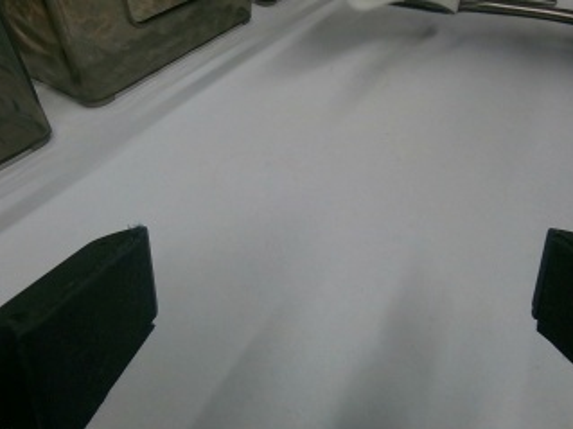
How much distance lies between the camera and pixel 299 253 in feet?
0.533

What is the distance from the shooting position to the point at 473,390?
0.131 m

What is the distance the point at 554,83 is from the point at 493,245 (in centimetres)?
18.6

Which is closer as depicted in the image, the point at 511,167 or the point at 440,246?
the point at 440,246

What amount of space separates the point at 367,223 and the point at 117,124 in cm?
13.6

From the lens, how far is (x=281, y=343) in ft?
0.451

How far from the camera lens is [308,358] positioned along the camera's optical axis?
0.135 meters

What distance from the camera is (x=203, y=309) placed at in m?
0.144

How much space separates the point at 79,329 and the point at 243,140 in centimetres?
15.0

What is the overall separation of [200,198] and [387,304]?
9.3cm

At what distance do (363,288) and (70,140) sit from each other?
15.5cm

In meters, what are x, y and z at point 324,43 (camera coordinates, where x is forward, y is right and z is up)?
(0.283, 0.028, 0.124)

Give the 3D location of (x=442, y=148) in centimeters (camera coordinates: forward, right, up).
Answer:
(21.6, 8.9, 3.8)

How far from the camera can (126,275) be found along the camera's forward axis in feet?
0.263

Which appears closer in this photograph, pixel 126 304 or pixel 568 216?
pixel 126 304

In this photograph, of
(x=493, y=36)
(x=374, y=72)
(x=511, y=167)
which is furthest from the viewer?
(x=493, y=36)

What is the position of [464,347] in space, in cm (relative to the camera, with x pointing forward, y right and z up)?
(14.1, 6.7, -5.0)

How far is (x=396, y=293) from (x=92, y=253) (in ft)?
0.374

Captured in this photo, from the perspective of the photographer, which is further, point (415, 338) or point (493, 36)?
point (493, 36)

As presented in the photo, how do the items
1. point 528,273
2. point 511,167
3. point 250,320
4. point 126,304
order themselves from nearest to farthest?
point 126,304 < point 250,320 < point 528,273 < point 511,167

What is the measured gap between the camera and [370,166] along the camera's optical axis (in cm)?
20.2

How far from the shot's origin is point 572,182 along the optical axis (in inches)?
8.17

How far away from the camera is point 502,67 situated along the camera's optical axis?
11.29 inches
